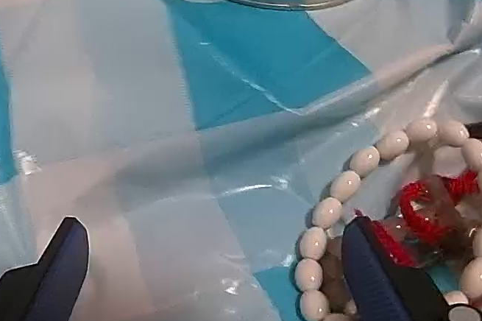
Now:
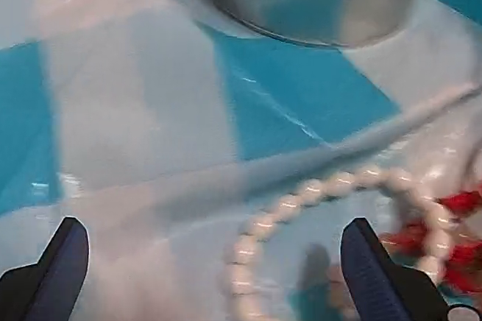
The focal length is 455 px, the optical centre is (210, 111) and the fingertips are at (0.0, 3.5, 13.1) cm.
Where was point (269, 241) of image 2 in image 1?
[233, 217]
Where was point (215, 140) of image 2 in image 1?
[170, 109]
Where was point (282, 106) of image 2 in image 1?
[242, 71]
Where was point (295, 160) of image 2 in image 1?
[256, 128]
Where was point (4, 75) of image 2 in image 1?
out of view
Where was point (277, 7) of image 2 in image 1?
out of view
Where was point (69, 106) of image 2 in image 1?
[19, 80]
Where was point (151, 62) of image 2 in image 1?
[102, 30]
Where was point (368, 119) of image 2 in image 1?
[335, 83]
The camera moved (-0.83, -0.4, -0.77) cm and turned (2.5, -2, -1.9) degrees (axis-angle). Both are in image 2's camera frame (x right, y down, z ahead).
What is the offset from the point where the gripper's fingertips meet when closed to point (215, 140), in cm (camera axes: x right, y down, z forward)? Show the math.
Same point in image 1: (170, 109)
Lens distortion: small
Corrected for the turn = (170, 109) rotated by (-2.5, 2, 1.9) degrees = (186, 128)
Disparity in x = 186 − 215 = -29 px
Pixels from centre = 186 − 210 = -24 px
Depth = (focal length × move right − pixels from centre × move ahead) ÷ disparity = (455 × (-0.83) − (-24) × (-0.77)) ÷ (-29) = (-377.65 − 18.48) ÷ (-29) = -396.13 ÷ (-29) = 13.7 cm
Right of the camera = (x − centre x) × depth ÷ focal length = (215 − 210) × 13.7 ÷ 455 = 0.2 cm
Down from the camera = (y − centre y) × depth ÷ focal length = (140 − 111) × 13.7 ÷ 455 = 0.9 cm
From the fingertips = (right, down, depth) − fingertips = (0.2, 0.9, 13.7) − (0.0, 3.5, 13.1) = (0.2, -2.6, 0.6) cm
Between the fingers? no
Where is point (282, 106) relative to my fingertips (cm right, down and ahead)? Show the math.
Same point in image 1: (242, 71)
Lens distortion: small
Corrected for the turn = (242, 71) rotated by (-2.5, 2, 1.9) degrees = (259, 92)
Disparity in x = 259 − 282 = -23 px
Pixels from centre = 259 − 210 = 49 px
Depth = (focal length × move right − pixels from centre × move ahead) ÷ disparity = (455 × (-0.83) − 49 × (-0.77)) ÷ (-23) = (-377.65 − (-37.73)) ÷ (-23) = -339.92 ÷ (-23) = 14.8 cm
Right of the camera = (x − centre x) × depth ÷ focal length = (282 − 210) × 14.8 ÷ 455 = 2.3 cm
Down from the camera = (y − centre y) × depth ÷ focal length = (106 − 111) × 14.8 ÷ 455 = -0.2 cm
From the fingertips = (right, down, depth) − fingertips = (2.3, -0.2, 14.8) − (0.0, 3.5, 13.1) = (2.3, -3.7, 1.7) cm
Between the fingers? no
